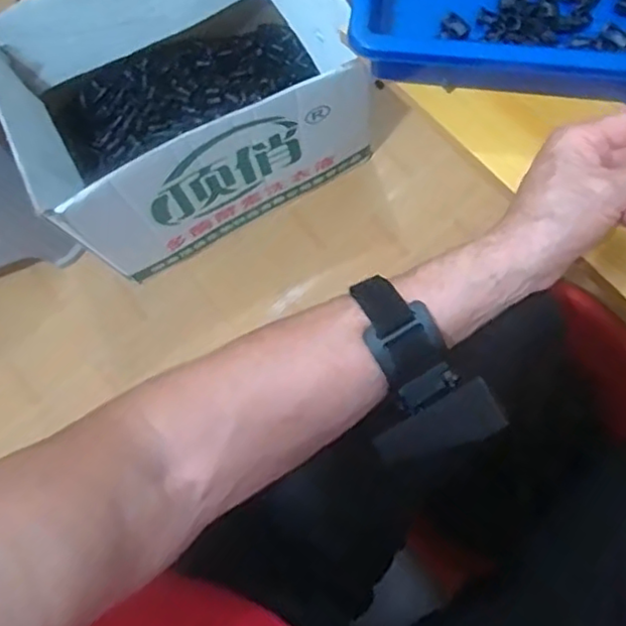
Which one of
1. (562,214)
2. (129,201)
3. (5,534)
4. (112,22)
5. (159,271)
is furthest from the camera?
(159,271)

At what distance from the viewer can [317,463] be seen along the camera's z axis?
0.475 meters

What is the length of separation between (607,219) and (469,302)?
85 millimetres

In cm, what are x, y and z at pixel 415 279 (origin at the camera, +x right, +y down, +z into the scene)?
(5.6, -2.1, 34.7)

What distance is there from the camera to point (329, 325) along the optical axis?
345 millimetres

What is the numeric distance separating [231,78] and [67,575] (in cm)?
75.7

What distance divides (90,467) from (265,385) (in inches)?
3.33

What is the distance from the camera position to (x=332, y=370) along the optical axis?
0.336 metres

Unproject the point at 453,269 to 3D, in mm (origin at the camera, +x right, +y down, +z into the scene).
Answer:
(75, -26, 342)

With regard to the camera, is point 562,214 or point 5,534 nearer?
point 5,534

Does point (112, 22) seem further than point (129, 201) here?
Yes

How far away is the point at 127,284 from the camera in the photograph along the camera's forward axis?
3.098 feet

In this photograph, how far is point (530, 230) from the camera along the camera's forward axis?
33.6cm

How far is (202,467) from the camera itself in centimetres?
32.9

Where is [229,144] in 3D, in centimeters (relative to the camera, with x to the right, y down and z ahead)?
(-9.5, -19.8, 72.3)

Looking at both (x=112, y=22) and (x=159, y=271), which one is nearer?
(x=112, y=22)

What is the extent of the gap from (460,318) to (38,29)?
0.670 m

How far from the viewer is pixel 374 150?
94.5cm

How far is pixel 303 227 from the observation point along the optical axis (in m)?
0.965

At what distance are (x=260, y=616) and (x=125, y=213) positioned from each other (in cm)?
46.2

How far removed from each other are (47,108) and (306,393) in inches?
27.63

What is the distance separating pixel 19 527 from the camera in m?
0.258

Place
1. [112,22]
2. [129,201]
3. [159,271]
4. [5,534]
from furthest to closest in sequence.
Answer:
[159,271], [112,22], [129,201], [5,534]
